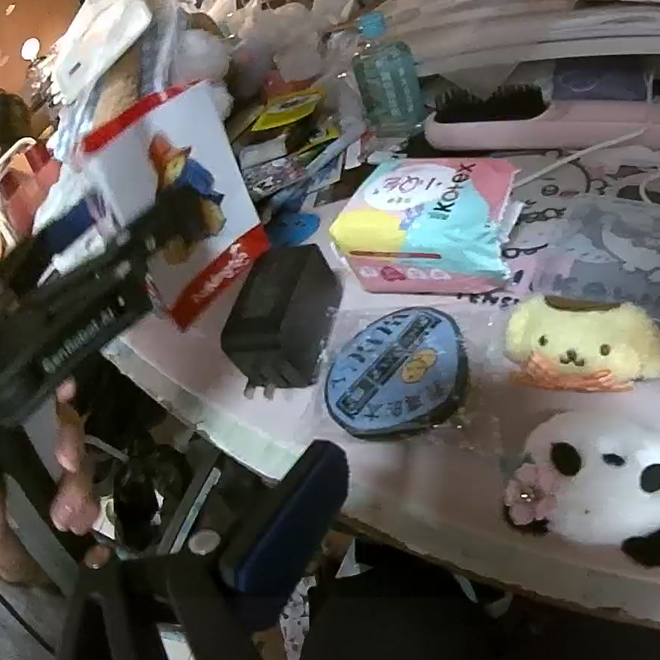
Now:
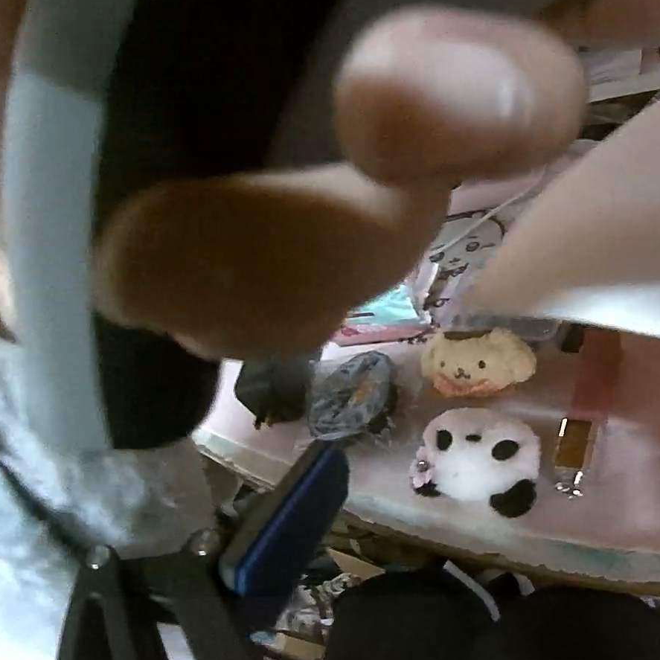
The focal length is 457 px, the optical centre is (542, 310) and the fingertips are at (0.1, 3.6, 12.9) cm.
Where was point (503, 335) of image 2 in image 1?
[635, 313]
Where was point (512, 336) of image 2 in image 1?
[645, 317]
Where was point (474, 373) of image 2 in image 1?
[591, 361]
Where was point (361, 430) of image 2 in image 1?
[418, 423]
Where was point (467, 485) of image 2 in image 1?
[600, 526]
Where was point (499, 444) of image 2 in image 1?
[648, 470]
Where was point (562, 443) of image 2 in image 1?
out of view
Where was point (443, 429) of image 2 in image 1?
[561, 442]
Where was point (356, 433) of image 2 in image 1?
[410, 426]
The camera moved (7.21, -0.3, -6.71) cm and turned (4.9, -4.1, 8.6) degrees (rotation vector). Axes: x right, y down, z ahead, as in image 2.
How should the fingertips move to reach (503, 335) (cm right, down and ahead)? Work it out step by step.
Same point in image 1: (635, 313)
Lens distortion: small
Without the rotation = (635, 313) rotated by (-4.9, 4.1, -8.6) degrees = (672, 336)
Parallax in x = 672 − 503 = 169 px
Pixels from centre = 672 − 542 = 130 px
Depth = (focal length × move right − pixels from centre × move ahead) ÷ parallax = (457 × 7.21 − 130 × (-6.71)) ÷ 169 = (3294.97 − (-872.3)) ÷ 169 = 4167.27 ÷ 169 = 24.7 cm
Right of the camera = (x − centre x) × depth ÷ focal length = (503 − 542) × 24.7 ÷ 457 = -2.1 cm
Down from the camera = (y − centre y) × depth ÷ focal length = (335 − 310) × 24.7 ÷ 457 = 1.4 cm
From the fingertips = (right, down, depth) − fingertips = (-2.1, 1.4, 24.7) − (0.1, 3.6, 12.9) = (-2.2, -2.2, 11.8) cm
Between the fingers? no
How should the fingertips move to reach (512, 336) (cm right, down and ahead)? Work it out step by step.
Same point in image 1: (645, 317)
Lens distortion: small
Without the rotation = (645, 317) rotated by (-4.9, 4.1, -8.6) degrees = (683, 338)
Parallax in x = 683 − 512 = 171 px
Pixels from centre = 683 − 542 = 141 px
Depth = (focal length × move right − pixels from centre × move ahead) ÷ parallax = (457 × 7.21 − 141 × (-6.71)) ÷ 171 = (3294.97 − (-946.11)) ÷ 171 = 4241.08 ÷ 171 = 24.8 cm
Right of the camera = (x − centre x) × depth ÷ focal length = (512 − 542) × 24.8 ÷ 457 = -1.6 cm
Down from the camera = (y − centre y) × depth ÷ focal length = (336 − 310) × 24.8 ÷ 457 = 1.4 cm
From the fingertips = (right, down, depth) − fingertips = (-1.6, 1.4, 24.8) − (0.1, 3.6, 12.9) = (-1.7, -2.2, 11.9) cm
Between the fingers? no
